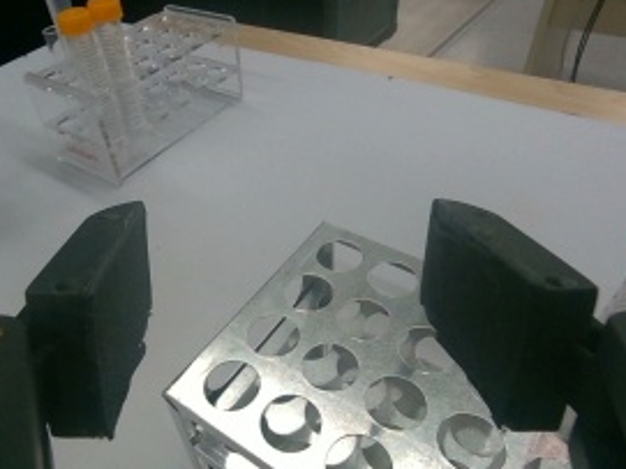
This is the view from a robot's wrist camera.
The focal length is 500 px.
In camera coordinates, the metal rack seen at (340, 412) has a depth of 16cm.
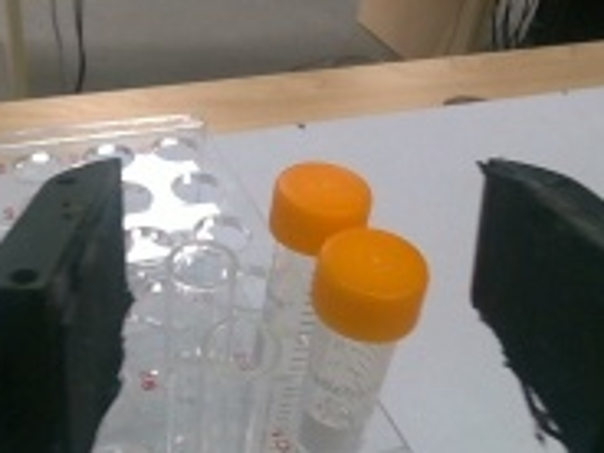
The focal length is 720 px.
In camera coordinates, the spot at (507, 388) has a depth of 28cm.
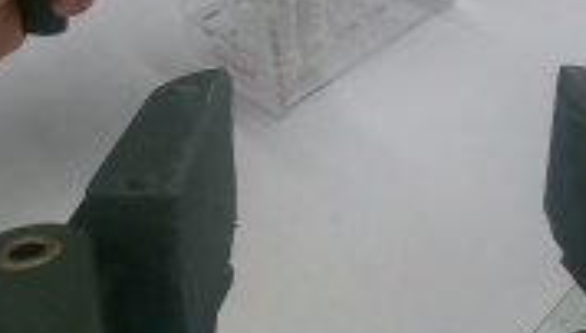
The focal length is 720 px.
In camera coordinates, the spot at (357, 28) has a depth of 42cm.
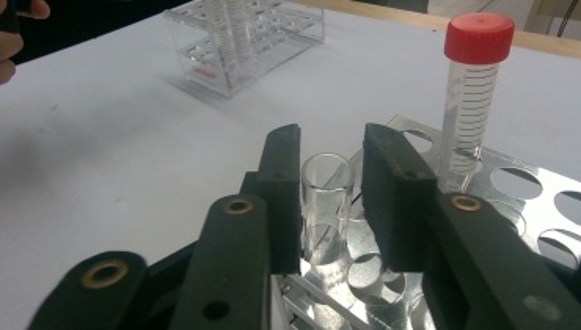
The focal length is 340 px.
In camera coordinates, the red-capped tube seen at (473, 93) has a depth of 12cm.
